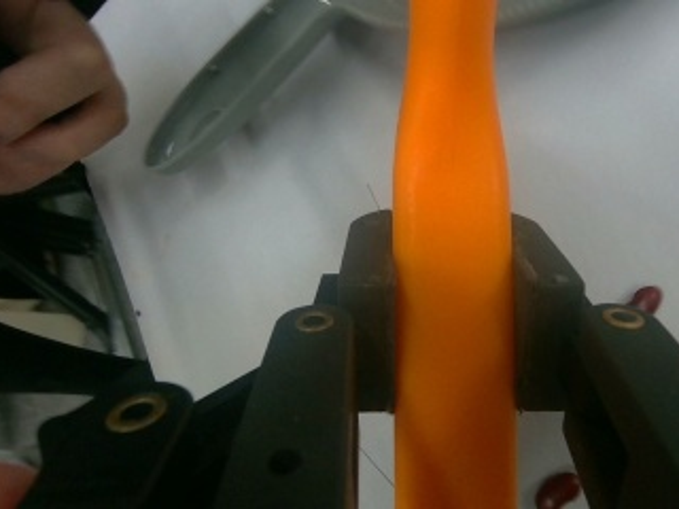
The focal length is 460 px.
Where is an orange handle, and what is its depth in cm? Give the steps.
Pixel: (455, 414)
Endpoints: (395, 254), (510, 254)
Apparent span = 510 - 395 = 115 px
Real span ≈ 1.9 cm
Distance = focal length × real span / apparent span = 460 × 1.9 / 115 = 7.6 cm
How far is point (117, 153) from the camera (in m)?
0.266
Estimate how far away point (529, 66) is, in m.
0.176
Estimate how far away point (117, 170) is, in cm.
26.4
